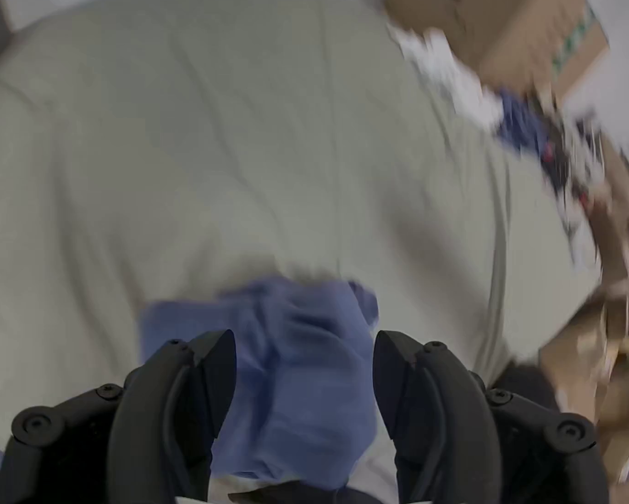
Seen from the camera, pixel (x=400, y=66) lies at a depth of 49cm.
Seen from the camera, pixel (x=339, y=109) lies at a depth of 36cm.
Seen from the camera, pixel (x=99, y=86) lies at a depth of 26cm.
